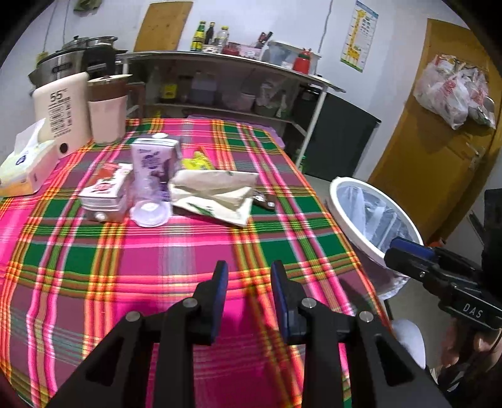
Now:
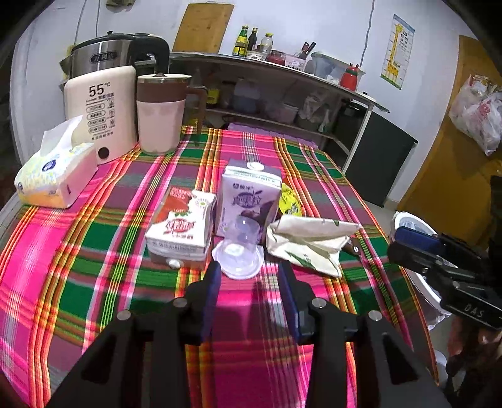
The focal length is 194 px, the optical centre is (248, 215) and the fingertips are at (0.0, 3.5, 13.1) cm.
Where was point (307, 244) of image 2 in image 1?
[213, 198]
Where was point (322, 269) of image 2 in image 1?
[223, 218]
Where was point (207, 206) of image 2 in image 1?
[128, 173]
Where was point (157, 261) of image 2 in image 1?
[91, 219]
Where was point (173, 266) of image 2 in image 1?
[99, 219]
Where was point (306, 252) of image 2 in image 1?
[211, 204]
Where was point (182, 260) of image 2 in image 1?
[104, 213]
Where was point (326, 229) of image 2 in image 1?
[221, 180]
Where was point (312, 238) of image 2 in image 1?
[213, 191]
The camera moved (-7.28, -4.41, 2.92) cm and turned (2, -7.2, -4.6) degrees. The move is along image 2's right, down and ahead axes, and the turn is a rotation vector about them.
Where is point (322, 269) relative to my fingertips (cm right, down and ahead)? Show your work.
In image 1: (223, 218)
Lens distortion: too large to triangulate
Depth by eye ~ 17.3 cm
Right of the camera ~ 7.2 cm
Down from the camera ~ 5.2 cm
From the fingertips = (right, down, depth) - fingertips = (7.2, 5.2, 17.3) - (0.0, 3.5, 13.1) = (7.2, 1.7, 4.2) cm
Between the fingers? no
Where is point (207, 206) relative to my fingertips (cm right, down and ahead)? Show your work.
In image 1: (128, 173)
Lens distortion: too large to triangulate
Depth by eye ~ 17.7 cm
Right of the camera = (x - centre x) * depth / focal length = (207 - 248) * 17.7 / 194 = -3.7 cm
Down from the camera = (y - centre y) * depth / focal length = (206 - 215) * 17.7 / 194 = -0.8 cm
From the fingertips = (right, down, depth) - fingertips = (-3.7, -0.8, 17.7) - (0.0, 3.5, 13.1) = (-3.7, -4.3, 4.6) cm
Between the fingers? no
